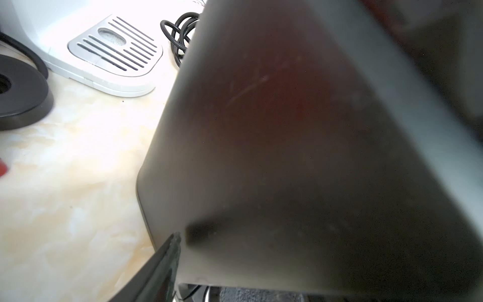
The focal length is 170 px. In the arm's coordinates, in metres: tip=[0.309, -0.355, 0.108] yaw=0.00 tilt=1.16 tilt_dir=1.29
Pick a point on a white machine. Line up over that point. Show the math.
White machine: pixel (98, 41)
Spot straight below the gripper: (184, 255)
Error right in the picture ≈ -0.139 m
Error up in the picture ≈ 0.184 m
Picture right, in the arm's axes = (cos(yaw), sin(yaw)) = (cos(0.00), sin(0.00)) = (1.000, 0.000)
Picture up, in the arm's axes = (-sin(yaw), cos(yaw)) = (0.000, 1.000)
Move = error right × picture right + error up × picture up = -0.139 × (1.000, 0.000) + 0.184 × (0.000, 1.000) = (-0.139, 0.184) m
Target = tip + move = (0.309, -0.355) + (-0.139, 0.184) = (0.170, -0.171) m
Length of the move = √((-0.139)² + 0.184²) = 0.231 m
Lined up before the move (within 0.02 m)? 0.231 ≥ 0.02, so no
